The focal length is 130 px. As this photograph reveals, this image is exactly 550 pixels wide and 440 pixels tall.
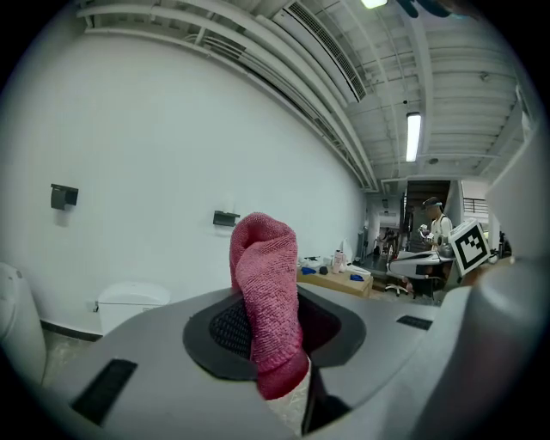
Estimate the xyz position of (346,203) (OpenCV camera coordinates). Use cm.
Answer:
(153.4, -37.4, 243.0)

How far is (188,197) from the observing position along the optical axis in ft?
2.35

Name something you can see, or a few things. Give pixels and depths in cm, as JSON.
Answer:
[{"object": "limp cloth", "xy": [265, 302], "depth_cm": 6.8}]

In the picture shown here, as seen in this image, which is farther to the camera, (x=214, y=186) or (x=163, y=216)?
(x=214, y=186)

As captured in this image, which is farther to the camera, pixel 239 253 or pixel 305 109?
pixel 305 109

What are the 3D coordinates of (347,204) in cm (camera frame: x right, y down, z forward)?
(157.9, -36.3, 247.0)

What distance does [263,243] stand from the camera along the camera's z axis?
97mm

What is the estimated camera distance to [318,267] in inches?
49.64

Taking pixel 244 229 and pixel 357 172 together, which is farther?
pixel 357 172

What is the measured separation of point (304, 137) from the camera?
144.8 centimetres

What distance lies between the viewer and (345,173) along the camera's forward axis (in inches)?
93.07

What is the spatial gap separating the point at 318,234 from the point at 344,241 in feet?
3.18

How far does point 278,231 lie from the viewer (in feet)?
0.33

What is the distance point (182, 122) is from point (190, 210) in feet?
1.93

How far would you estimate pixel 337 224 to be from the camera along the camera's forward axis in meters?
2.15

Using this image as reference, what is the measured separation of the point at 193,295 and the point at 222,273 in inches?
10.00

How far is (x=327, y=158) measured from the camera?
1.84 metres

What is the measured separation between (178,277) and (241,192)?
734 mm
